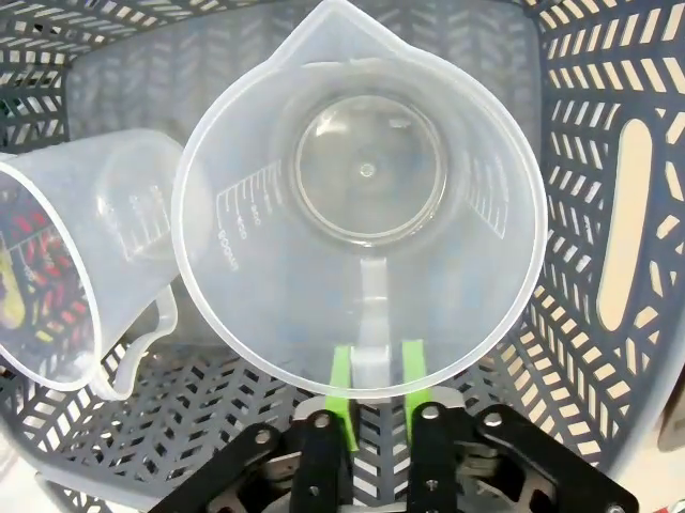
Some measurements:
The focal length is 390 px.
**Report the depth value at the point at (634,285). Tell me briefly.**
Somewhere near 0.117 meters.

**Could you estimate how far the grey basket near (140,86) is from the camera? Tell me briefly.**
Close to 0.184 meters.

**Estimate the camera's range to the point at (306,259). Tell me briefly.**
0.173 meters.

